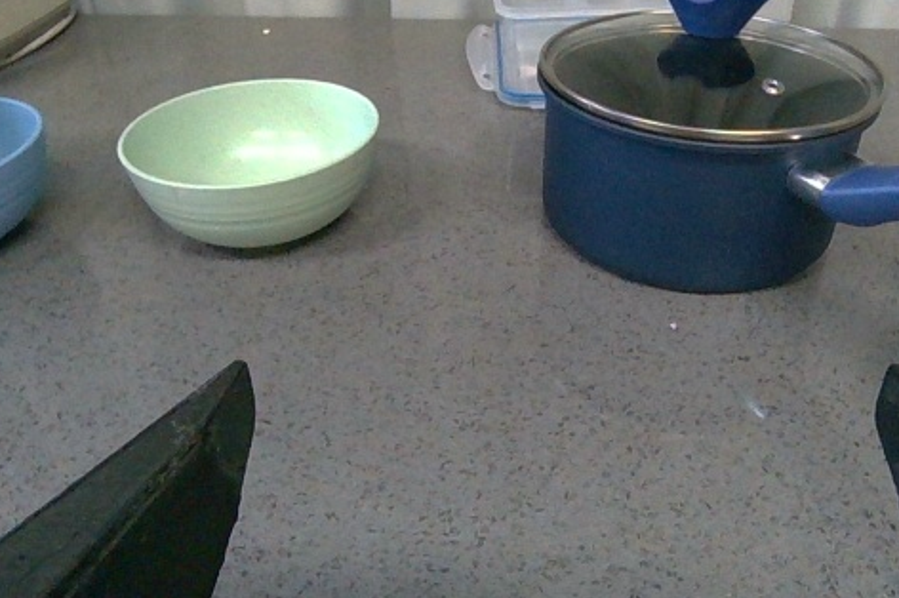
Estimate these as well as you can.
**what sideways move puts the gripper in line with the pot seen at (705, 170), in inches?**
right by 3.4

**Along the gripper's pointing direction, how far is the fingertip plane from the pot, in inches? Digits only.**
8.6

